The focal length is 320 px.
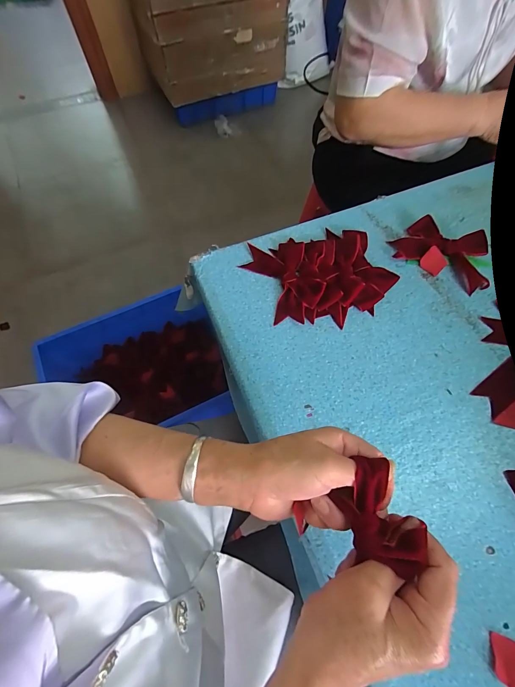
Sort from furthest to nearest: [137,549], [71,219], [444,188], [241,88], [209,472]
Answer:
[241,88] → [71,219] → [444,188] → [209,472] → [137,549]

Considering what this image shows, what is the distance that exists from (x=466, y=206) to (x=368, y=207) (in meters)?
0.163

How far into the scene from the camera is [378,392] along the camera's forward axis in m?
0.399

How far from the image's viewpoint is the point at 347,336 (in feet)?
1.422

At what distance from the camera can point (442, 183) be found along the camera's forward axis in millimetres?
556

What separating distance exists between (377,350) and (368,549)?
25.0 centimetres

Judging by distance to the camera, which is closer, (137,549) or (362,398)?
(137,549)

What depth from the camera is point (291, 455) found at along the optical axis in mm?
245

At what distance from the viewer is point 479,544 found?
32.9cm

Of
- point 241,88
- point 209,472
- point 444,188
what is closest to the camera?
point 209,472

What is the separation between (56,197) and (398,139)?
5.531ft

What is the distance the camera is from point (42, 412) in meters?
0.293

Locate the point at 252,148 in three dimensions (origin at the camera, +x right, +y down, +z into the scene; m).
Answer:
(-0.026, -1.052, 1.733)

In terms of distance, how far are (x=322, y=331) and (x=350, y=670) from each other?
0.325 metres

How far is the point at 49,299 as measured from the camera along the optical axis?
4.316 ft

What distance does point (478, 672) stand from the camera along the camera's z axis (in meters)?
0.286

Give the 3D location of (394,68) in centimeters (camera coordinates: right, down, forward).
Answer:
(21.2, -42.3, 49.6)

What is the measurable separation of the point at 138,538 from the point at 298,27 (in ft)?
7.735

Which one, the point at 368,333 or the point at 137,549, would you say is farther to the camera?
the point at 368,333

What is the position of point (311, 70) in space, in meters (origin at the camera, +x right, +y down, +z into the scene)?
(0.311, -1.571, 1.853)

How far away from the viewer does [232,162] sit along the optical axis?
174.5 cm

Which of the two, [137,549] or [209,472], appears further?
[209,472]

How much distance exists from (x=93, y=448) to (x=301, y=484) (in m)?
0.182
